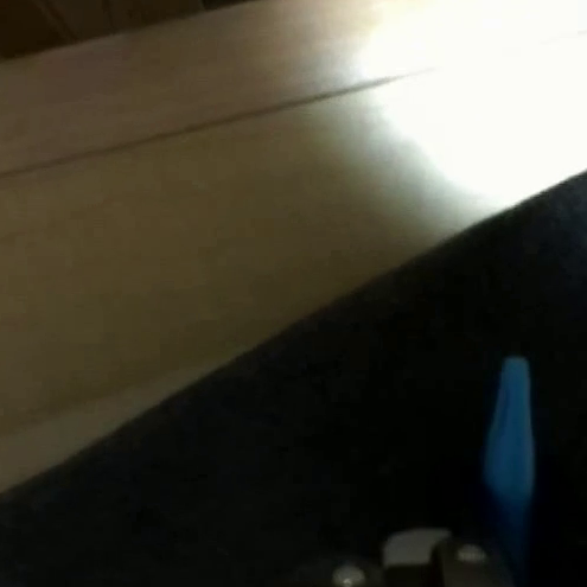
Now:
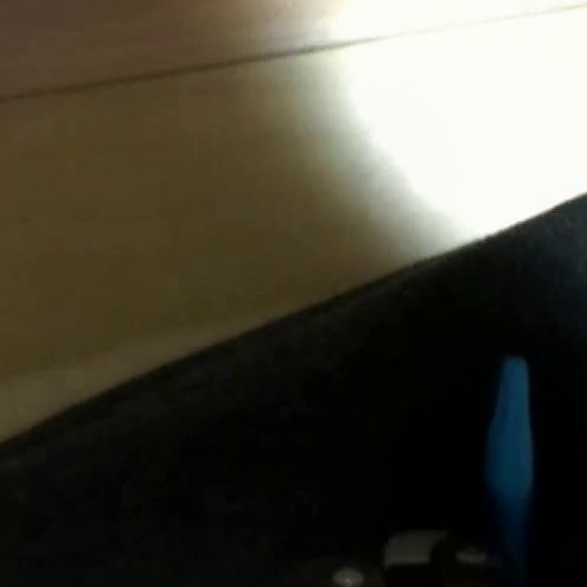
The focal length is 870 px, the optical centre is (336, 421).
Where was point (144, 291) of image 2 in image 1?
[194, 321]
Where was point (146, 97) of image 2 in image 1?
[185, 149]
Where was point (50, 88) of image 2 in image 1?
[100, 147]
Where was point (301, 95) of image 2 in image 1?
[323, 135]
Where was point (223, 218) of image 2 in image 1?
[260, 251]
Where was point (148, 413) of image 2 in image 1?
[206, 431]
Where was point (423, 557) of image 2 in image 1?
on the gripper
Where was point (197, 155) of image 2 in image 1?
[233, 197]
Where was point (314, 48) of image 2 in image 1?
[332, 92]
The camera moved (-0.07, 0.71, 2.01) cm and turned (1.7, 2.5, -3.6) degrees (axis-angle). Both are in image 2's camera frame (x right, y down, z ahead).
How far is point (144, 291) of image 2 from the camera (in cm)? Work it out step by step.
Match in image 1: (194, 321)
Lens distortion: small
Corrected for the turn = (194, 321) rotated by (-1.7, -2.5, 3.6) degrees = (161, 336)
Parallax in y = 336 - 291 = 45 px
Pixels from centre = 336 - 421 = -85 px
Depth = (focal length * move down - pixels from centre * move ahead) / parallax = (870 * 0.71 - (-85) * 2.01) / 45 = (617.7 - (-170.85)) / 45 = 788.55 / 45 = 17.5 cm
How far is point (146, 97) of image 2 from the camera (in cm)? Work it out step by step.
Match in image 1: (185, 149)
Lens distortion: small
Corrected for the turn = (185, 149) rotated by (-1.7, -2.5, 3.6) degrees = (164, 165)
Parallax in y = 165 - 97 = 68 px
Pixels from centre = 165 - 421 = -256 px
Depth = (focal length * move down - pixels from centre * move ahead) / parallax = (870 * 0.71 - (-256) * 2.01) / 68 = (617.7 - (-514.56)) / 68 = 1132.26 / 68 = 16.7 cm
